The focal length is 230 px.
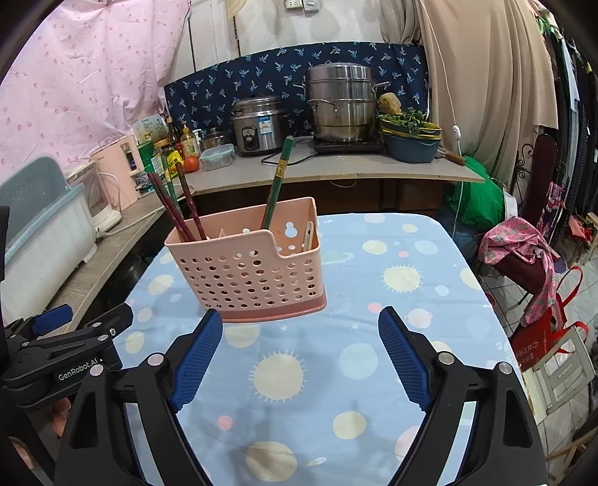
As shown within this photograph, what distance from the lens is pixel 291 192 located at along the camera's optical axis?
801 mm

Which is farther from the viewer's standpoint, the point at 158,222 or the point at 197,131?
the point at 197,131

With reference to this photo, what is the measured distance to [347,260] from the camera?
400mm

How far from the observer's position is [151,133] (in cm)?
91.5

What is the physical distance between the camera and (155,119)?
946 millimetres

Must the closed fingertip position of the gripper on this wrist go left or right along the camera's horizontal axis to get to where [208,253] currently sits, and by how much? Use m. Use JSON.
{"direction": "left", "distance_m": 0.105}

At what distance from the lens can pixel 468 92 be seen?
71.0 cm

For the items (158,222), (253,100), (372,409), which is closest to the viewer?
(372,409)

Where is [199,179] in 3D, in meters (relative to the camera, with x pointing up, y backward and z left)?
(0.279, -0.809, 0.390)

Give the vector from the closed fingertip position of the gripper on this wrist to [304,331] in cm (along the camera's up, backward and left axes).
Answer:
(-7.0, -16.6, -0.4)

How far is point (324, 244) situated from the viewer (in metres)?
0.442

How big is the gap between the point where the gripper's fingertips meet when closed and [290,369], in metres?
0.164

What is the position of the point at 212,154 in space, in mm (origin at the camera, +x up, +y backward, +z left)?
(396, -840, 357)

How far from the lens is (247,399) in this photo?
0.227 meters

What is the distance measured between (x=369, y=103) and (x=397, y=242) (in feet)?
2.038

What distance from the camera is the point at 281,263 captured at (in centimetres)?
26.5

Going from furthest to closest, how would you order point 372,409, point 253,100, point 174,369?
1. point 253,100
2. point 372,409
3. point 174,369

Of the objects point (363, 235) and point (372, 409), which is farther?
point (363, 235)

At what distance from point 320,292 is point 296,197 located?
0.563 meters

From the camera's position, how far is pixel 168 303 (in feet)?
1.200

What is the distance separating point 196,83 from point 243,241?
1.248 meters

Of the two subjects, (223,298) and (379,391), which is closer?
(379,391)

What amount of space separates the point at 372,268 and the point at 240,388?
0.895 ft

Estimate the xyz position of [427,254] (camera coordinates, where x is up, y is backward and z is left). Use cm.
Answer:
(-0.6, -38.4, -23.4)

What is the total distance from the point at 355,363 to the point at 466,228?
93.4cm

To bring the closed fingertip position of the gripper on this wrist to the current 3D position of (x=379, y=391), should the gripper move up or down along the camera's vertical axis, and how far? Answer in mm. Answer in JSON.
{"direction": "down", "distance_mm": 120}

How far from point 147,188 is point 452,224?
130.7cm
